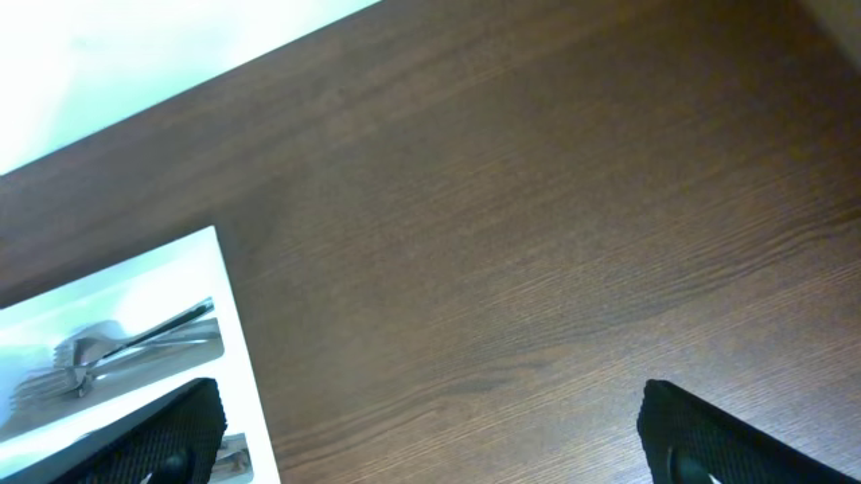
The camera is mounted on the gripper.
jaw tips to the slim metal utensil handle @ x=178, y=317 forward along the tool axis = 27.5 cm
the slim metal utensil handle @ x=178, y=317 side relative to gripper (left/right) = Left
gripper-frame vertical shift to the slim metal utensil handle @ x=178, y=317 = 17.0 cm down
